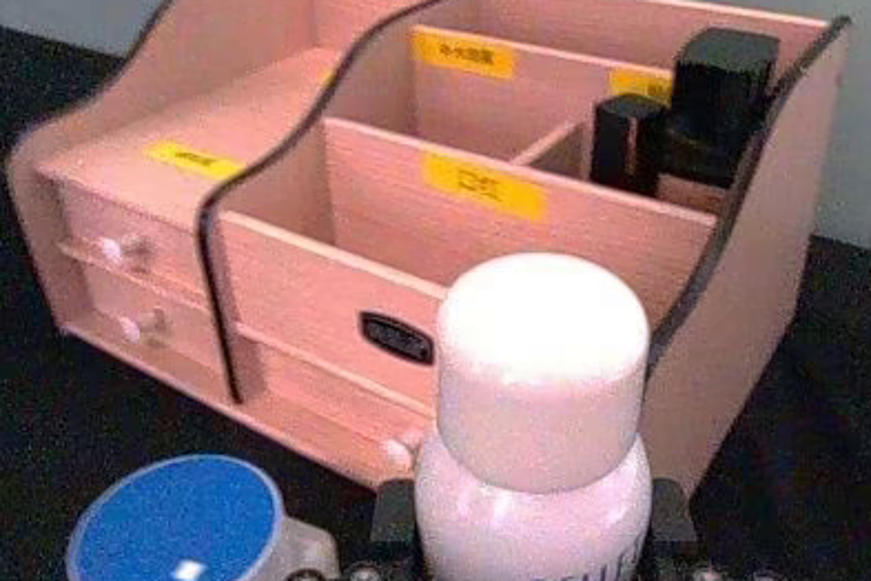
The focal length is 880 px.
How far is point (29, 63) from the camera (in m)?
0.715
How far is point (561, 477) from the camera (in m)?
0.132
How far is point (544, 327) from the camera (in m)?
0.127
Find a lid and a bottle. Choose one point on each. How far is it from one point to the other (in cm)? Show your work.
Lid: at (541, 342), depth: about 12.5 cm
Bottle: at (530, 464), depth: about 13.0 cm
Gap in the image plane: about 1.9 cm
Depth gap = 13.0 - 12.5 = 0.5 cm
Straight-line distance = sqrt(gap in the image plane^2 + depth gap^2) = sqrt(1.9^2 + 0.5^2) = 2.0 cm
